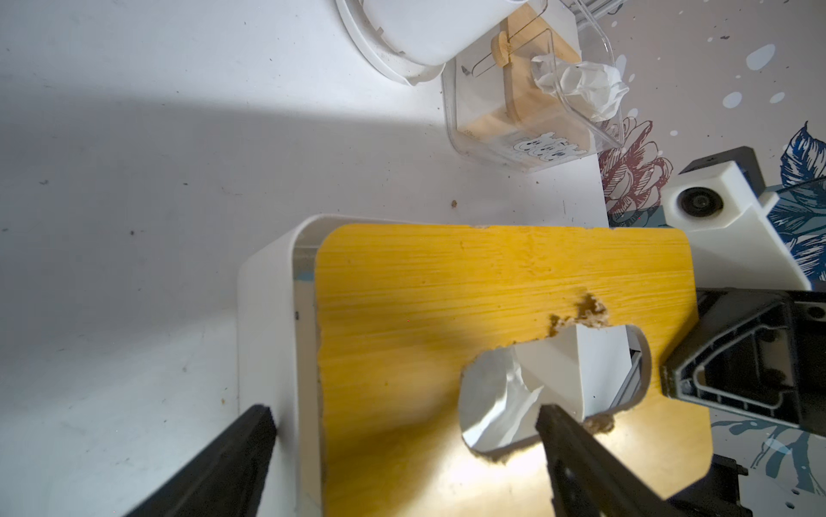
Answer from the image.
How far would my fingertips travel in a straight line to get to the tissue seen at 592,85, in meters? I estimate 0.258m.
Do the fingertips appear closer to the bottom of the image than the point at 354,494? No.
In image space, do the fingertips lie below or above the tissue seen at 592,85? In the camera image, the fingertips are below the tissue seen at 592,85.
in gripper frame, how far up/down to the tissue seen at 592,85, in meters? It's 0.095m up in the gripper's frame.
